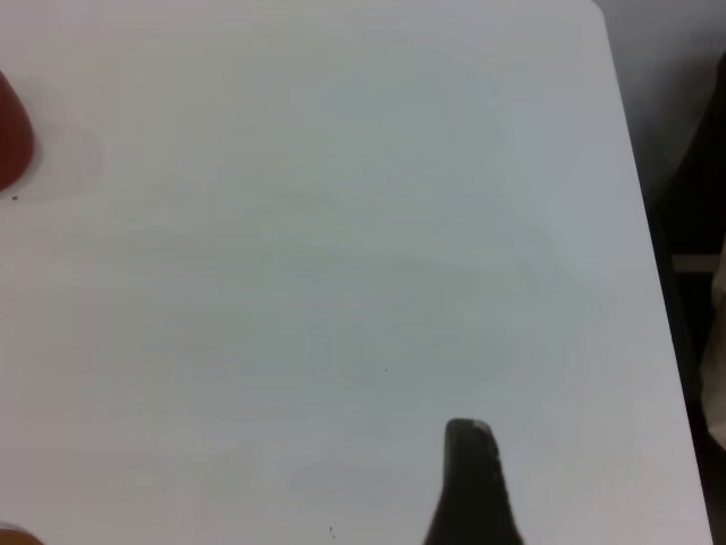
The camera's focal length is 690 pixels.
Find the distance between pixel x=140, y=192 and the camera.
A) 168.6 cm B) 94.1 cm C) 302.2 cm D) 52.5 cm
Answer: D
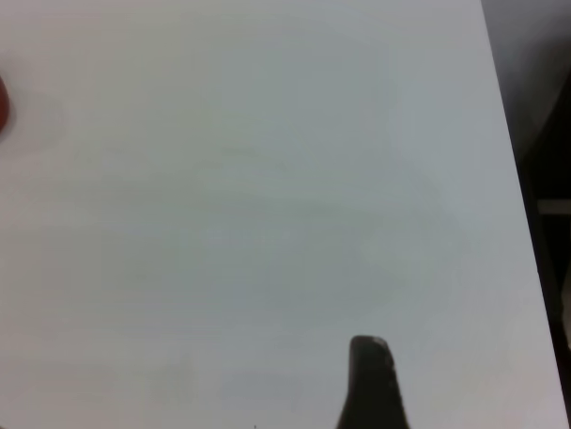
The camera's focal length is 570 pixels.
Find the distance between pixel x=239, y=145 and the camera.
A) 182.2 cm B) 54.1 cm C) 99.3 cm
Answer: B
